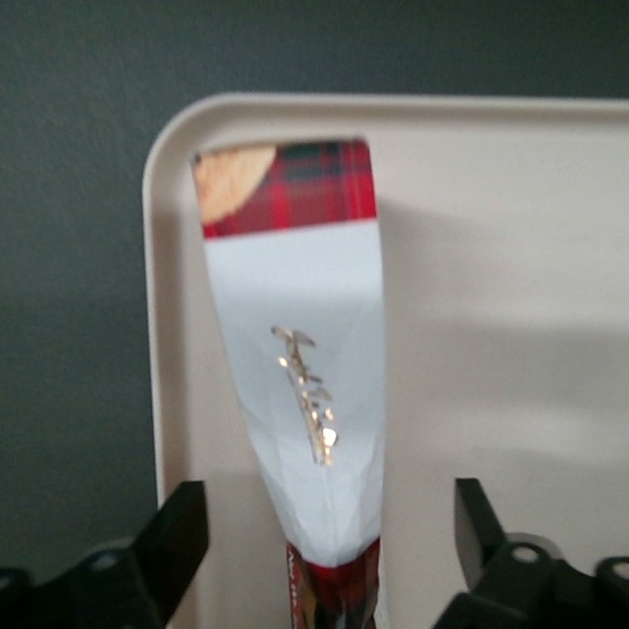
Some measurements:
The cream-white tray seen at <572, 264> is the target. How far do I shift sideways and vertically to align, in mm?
93 to the right / 69 up

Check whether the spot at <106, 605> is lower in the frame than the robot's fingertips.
yes

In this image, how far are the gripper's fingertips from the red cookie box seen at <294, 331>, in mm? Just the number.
70

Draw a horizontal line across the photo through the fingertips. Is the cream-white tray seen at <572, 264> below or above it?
above

